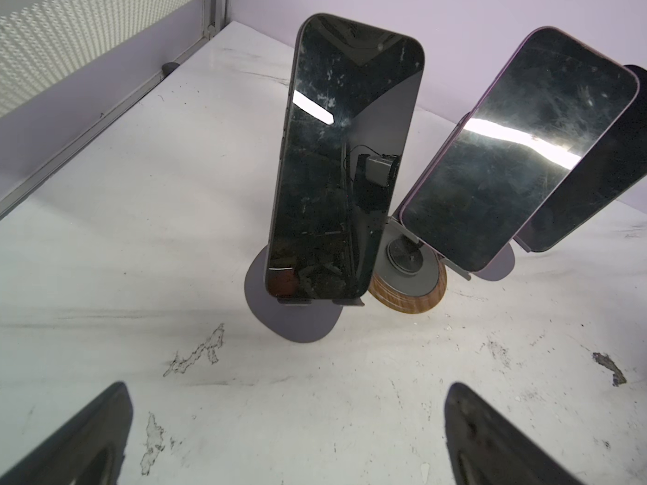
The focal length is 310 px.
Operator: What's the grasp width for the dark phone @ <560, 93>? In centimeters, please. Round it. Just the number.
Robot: 7
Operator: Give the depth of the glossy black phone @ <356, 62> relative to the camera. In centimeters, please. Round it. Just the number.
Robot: 16
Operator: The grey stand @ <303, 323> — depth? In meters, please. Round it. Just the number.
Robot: 0.25
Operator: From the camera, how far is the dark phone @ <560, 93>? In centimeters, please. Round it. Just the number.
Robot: 20
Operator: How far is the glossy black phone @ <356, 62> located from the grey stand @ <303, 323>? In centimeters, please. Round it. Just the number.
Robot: 17
